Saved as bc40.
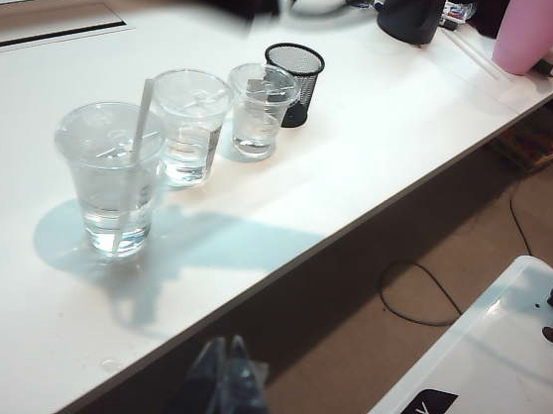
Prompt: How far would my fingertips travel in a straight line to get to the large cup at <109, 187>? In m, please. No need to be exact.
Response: 0.35 m

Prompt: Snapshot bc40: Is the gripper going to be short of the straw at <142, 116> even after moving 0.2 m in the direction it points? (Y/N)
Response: Y

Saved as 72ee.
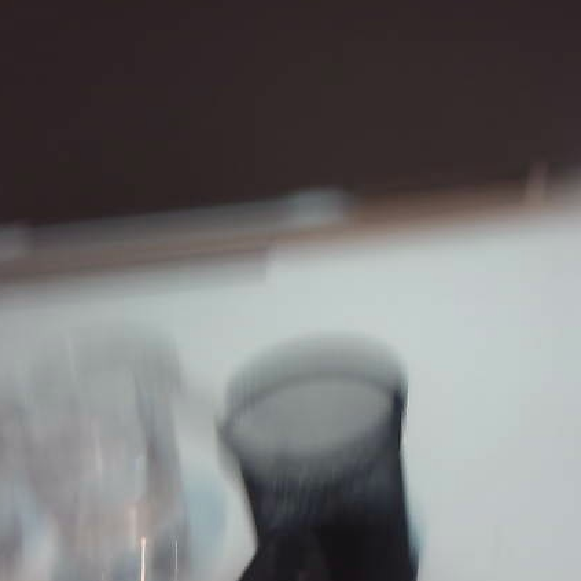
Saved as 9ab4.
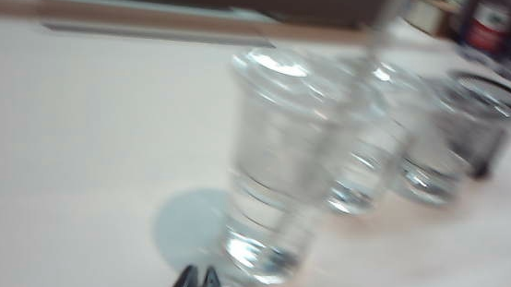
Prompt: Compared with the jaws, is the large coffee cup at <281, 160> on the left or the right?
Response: right

